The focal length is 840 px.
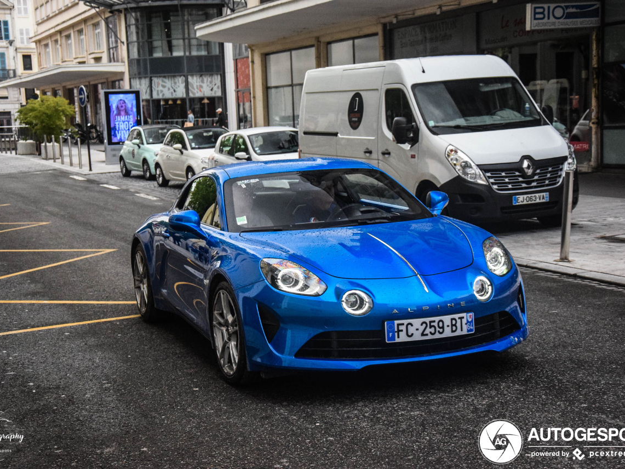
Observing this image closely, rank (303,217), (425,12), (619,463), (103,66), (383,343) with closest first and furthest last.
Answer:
(619,463)
(383,343)
(303,217)
(425,12)
(103,66)

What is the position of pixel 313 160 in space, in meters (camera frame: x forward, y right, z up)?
(6.36, 0.00, 0.56)

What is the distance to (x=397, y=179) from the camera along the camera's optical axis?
1174cm

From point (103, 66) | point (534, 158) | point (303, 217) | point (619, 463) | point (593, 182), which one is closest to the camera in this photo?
point (619, 463)

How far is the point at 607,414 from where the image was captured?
13.7ft

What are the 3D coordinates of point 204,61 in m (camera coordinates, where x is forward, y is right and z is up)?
(43.13, -5.61, 8.94)

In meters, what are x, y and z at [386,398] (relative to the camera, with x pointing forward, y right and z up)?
(4.58, 0.41, -0.90)

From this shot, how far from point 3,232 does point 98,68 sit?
3400cm

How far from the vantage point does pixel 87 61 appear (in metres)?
53.1

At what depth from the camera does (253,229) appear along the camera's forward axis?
5.39 meters

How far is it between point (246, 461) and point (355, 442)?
53cm

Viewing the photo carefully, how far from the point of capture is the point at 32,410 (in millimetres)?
4712

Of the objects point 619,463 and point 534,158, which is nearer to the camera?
point 619,463

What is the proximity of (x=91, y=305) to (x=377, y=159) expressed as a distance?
5.61 metres

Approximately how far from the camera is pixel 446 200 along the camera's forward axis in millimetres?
5939

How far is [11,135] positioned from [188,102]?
982 cm

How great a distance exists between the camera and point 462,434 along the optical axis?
3995 millimetres

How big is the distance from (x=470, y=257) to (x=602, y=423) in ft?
4.06

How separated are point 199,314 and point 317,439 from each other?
173 centimetres

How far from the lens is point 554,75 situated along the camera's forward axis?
18.7 m

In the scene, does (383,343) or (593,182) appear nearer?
(383,343)

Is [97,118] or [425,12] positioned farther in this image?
[97,118]

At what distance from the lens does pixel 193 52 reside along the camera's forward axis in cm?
4312
